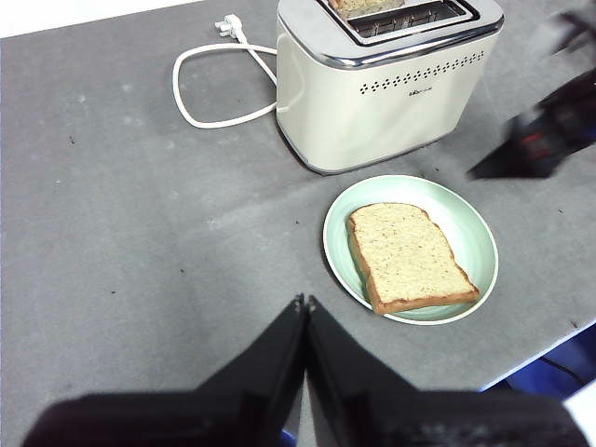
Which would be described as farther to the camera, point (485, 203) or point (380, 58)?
point (485, 203)

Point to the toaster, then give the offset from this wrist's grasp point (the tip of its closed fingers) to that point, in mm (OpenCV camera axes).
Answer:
(372,101), offset (73, -160, 328)

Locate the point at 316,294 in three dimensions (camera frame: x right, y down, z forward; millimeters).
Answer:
(12, 79, 469)

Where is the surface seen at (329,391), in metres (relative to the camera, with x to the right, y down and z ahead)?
(0.005, 0.033, 0.084)

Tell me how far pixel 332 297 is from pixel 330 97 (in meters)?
0.217

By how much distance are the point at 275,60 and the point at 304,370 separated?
66.7 cm

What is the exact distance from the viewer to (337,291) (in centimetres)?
47.1

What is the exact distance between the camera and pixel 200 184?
1.796ft

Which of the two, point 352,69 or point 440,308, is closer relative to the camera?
point 352,69

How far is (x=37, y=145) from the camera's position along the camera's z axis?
1.861 feet

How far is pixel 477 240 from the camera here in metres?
0.501

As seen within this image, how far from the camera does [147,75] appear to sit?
664 millimetres

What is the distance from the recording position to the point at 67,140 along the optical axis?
1.890ft

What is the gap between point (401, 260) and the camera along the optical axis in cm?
46.8

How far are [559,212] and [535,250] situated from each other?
7.8cm

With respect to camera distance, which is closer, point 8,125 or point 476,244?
point 476,244

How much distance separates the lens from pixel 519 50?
0.764 metres

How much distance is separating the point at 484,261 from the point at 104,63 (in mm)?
631
